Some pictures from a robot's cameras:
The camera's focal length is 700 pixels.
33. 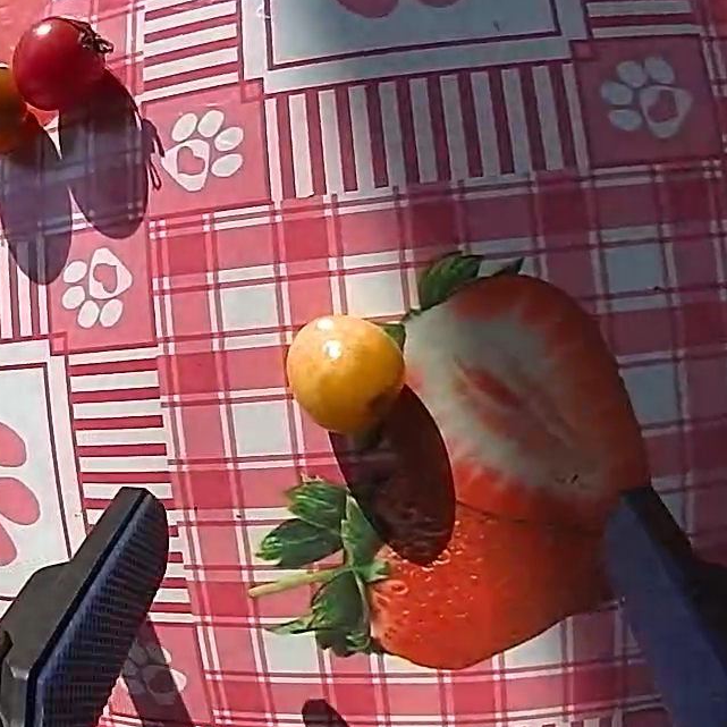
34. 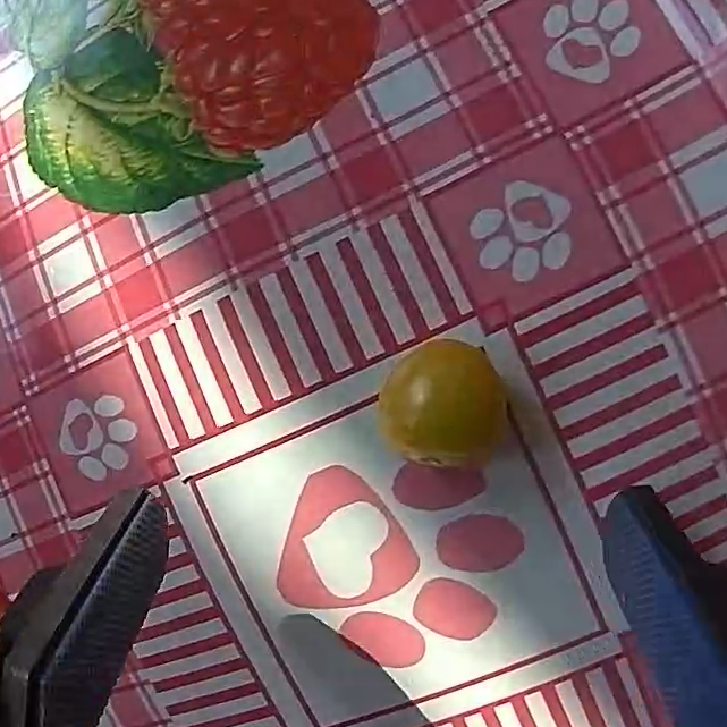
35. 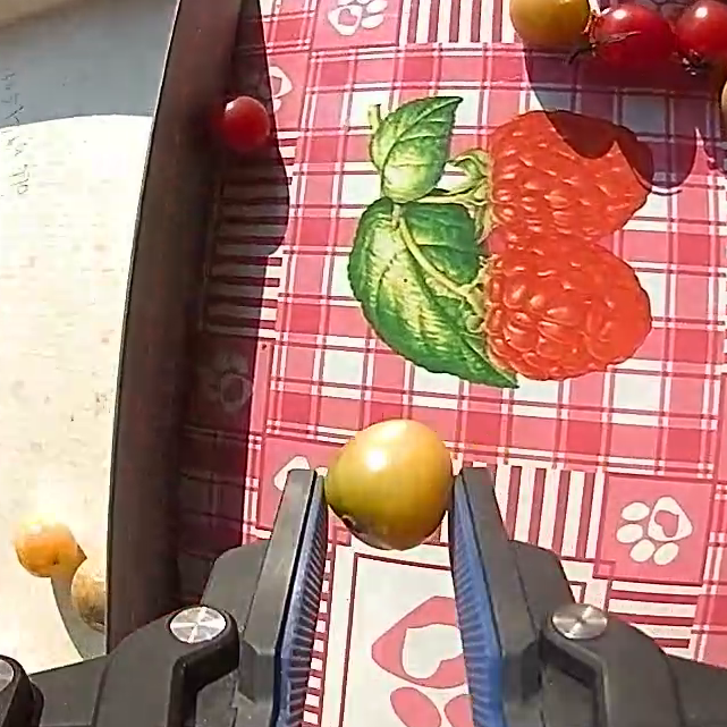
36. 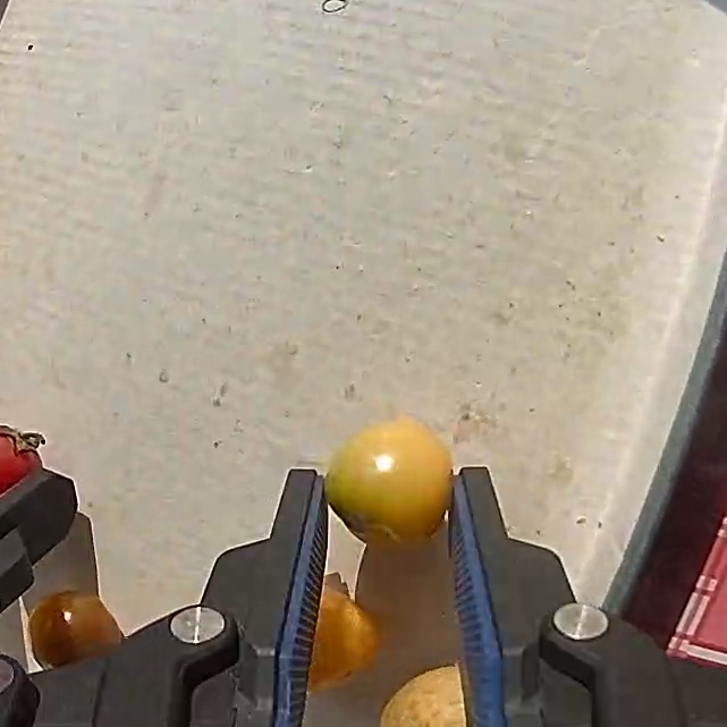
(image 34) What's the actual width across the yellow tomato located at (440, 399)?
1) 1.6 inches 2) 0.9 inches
2)

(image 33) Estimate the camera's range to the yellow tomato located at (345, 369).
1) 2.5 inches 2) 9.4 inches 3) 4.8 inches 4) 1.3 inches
3)

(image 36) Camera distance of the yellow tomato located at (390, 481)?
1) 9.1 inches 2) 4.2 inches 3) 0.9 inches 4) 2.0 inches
2)

